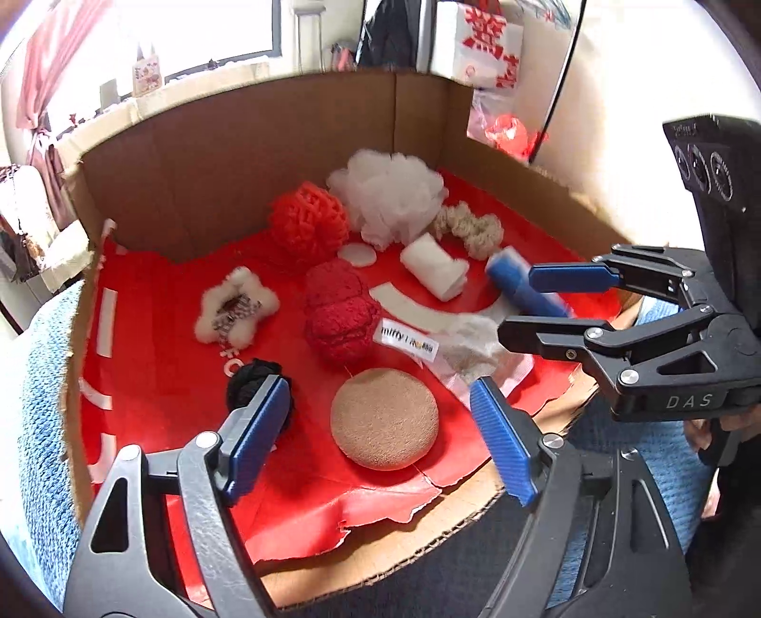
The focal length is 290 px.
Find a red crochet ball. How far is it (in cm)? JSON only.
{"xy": [307, 219], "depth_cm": 18.6}
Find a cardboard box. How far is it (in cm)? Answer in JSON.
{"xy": [189, 181], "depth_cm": 18.0}
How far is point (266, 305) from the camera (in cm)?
17.9
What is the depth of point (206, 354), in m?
0.163
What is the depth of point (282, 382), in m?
0.109
